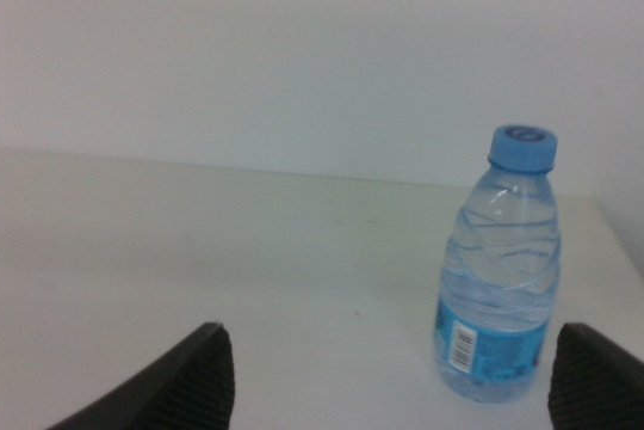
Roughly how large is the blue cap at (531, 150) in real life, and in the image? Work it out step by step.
True size ~ 2.9 cm
Edge pixels: (492, 142), (554, 155)
Size in the image = sqrt((554 - 492)**2 + (155 - 142)**2) = 63 px
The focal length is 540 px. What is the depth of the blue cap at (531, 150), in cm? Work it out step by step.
Depth = focal length * true size / size in the image = 540 * 2.9 / 63 = 24.9 cm
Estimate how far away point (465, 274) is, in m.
0.298
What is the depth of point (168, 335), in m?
0.371
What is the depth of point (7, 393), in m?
0.320
